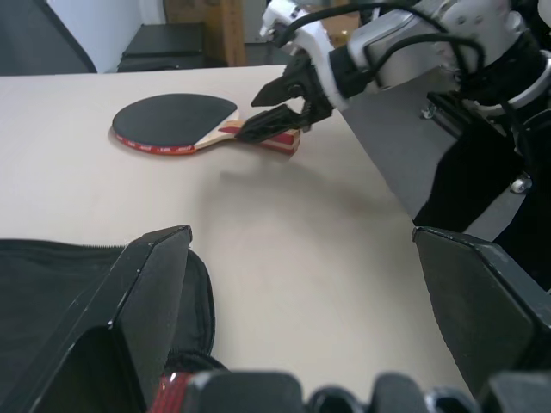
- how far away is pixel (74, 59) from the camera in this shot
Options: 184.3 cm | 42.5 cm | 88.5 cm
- 88.5 cm
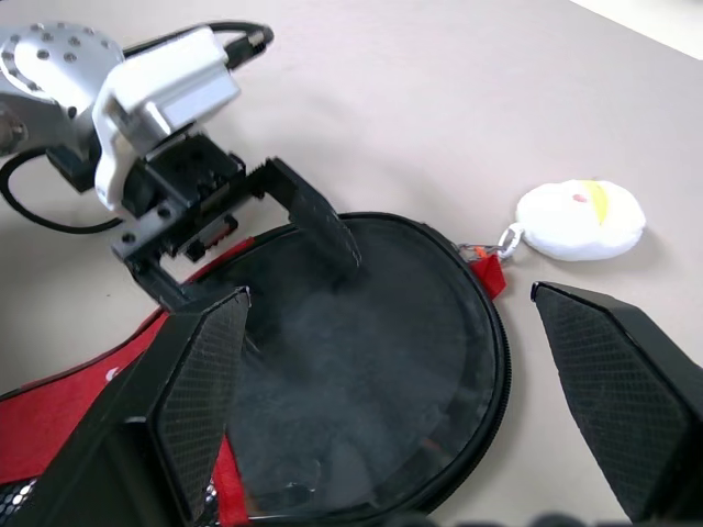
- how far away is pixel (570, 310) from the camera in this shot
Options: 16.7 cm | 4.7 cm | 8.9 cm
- 8.9 cm
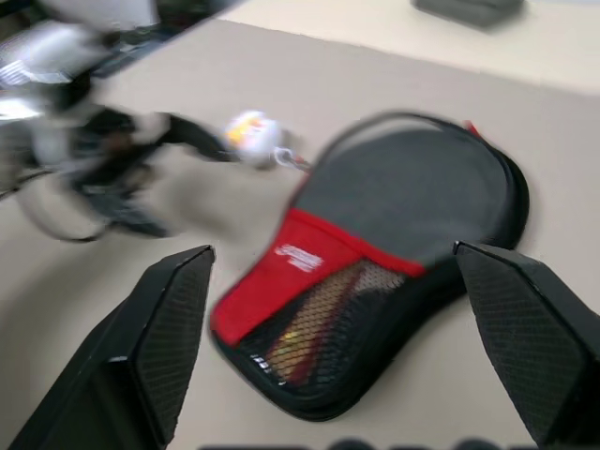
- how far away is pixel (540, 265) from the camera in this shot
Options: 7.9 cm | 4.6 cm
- 7.9 cm
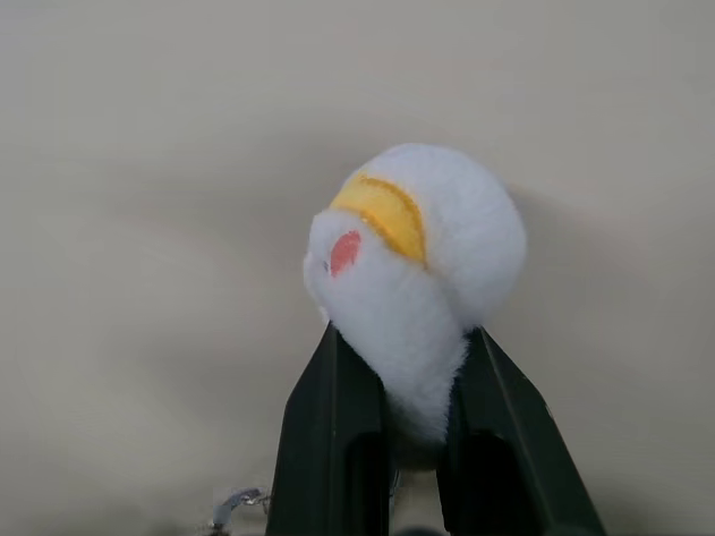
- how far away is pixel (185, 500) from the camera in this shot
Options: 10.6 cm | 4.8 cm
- 10.6 cm
